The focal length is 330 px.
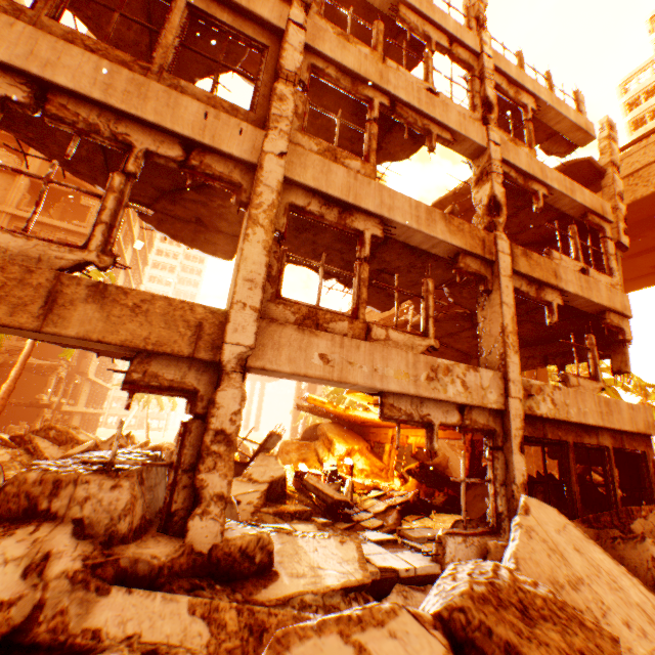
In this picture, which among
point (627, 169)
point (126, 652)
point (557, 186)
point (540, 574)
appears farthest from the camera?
point (627, 169)

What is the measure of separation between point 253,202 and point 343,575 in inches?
195

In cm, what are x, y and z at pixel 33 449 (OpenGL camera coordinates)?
(-722, -300, -804)

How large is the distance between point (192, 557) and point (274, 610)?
99 cm

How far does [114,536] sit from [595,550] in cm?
533

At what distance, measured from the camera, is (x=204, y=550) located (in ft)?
11.2

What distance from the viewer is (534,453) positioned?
25.3 meters

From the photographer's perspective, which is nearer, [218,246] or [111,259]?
[111,259]

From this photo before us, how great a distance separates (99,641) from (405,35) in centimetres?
1225

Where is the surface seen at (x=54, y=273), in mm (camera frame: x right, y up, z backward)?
(-2908, 573, -3492)

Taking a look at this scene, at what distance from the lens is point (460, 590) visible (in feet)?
8.28

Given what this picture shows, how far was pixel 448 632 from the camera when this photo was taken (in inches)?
92.7

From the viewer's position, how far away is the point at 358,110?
289 inches

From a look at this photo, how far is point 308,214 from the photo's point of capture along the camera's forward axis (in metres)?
5.27

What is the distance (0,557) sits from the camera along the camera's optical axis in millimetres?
2580

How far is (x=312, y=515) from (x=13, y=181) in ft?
100

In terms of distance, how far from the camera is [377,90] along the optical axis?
6.66 meters

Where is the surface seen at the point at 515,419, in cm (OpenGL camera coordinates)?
(334, -163, -582)

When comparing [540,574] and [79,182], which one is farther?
[79,182]

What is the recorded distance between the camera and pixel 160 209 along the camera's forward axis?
21.7 feet

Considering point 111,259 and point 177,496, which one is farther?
point 111,259

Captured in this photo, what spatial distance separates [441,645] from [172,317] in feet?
12.6

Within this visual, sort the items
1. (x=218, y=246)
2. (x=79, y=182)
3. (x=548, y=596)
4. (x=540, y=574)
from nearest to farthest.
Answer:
(x=548, y=596)
(x=540, y=574)
(x=218, y=246)
(x=79, y=182)
